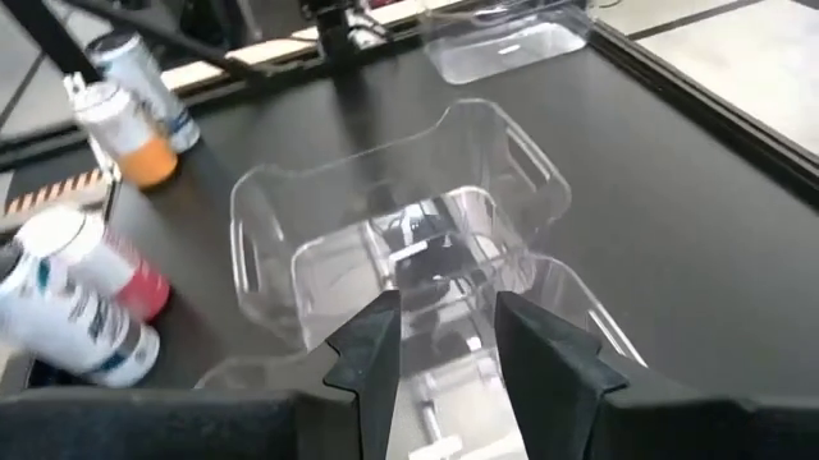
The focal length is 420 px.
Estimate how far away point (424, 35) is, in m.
0.648
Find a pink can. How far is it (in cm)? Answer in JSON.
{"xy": [67, 237], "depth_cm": 32.9}
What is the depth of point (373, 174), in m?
0.501
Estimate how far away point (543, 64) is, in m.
0.596
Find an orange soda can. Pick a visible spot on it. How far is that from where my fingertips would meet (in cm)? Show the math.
Where the fingertips would meet: at (451, 303), depth ≈ 10.9 cm
Orange soda can: at (115, 120), depth ≈ 48.1 cm
Ahead = object depth - fingertip depth = 48.1 - 10.9 = 37.2 cm
Right of the fingertips ≈ -35.5 cm
Down from the fingertips ≈ -15.0 cm
Straight-line distance = √(ahead² + right² + down²) = √(37.2² + (-35.5)² + (-15.0)²) = 53.6 cm
